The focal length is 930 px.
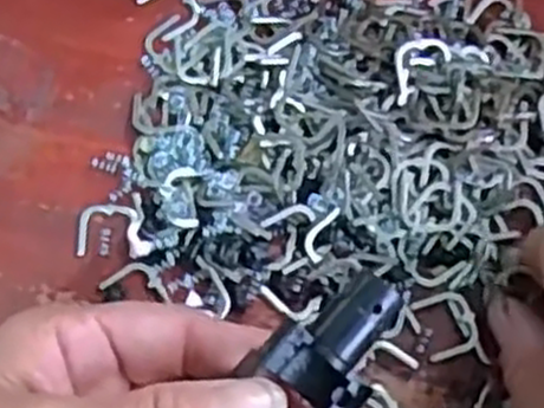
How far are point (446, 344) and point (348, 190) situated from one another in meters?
0.054

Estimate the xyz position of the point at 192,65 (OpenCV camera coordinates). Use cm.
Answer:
(-2.6, -4.5, 30.1)

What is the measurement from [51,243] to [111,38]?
0.234 ft

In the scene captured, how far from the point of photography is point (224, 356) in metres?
0.228

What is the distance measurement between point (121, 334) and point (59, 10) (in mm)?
132

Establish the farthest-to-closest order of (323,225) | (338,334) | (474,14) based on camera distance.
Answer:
1. (474,14)
2. (323,225)
3. (338,334)

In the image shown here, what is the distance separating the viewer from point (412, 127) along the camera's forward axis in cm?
29.7

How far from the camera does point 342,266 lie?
288mm

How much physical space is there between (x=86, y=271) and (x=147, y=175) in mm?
35

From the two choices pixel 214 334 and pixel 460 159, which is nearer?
pixel 214 334

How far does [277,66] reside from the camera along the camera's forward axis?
0.299 meters

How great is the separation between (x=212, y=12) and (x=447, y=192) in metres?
0.095

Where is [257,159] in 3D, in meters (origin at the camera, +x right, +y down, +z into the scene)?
(-0.005, -0.014, 0.288)

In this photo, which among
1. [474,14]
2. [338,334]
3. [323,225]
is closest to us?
[338,334]

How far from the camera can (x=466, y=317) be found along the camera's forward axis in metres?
0.290

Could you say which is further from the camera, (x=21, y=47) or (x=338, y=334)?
(x=21, y=47)

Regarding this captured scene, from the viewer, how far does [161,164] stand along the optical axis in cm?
29.0

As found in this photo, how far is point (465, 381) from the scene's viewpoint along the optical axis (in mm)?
287

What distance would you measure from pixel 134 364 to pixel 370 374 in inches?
3.45

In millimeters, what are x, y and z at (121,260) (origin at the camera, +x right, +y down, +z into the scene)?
(-46, 18, 285)

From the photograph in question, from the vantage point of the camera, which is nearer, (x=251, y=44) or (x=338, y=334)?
(x=338, y=334)

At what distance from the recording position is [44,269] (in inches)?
11.20

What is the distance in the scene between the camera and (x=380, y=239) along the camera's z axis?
0.949 feet
